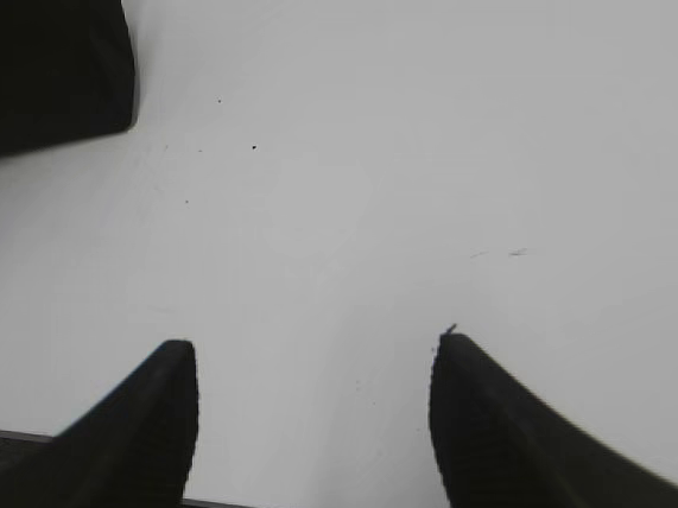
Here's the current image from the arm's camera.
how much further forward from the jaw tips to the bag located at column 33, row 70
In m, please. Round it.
About 0.36 metres
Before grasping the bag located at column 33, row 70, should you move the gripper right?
No
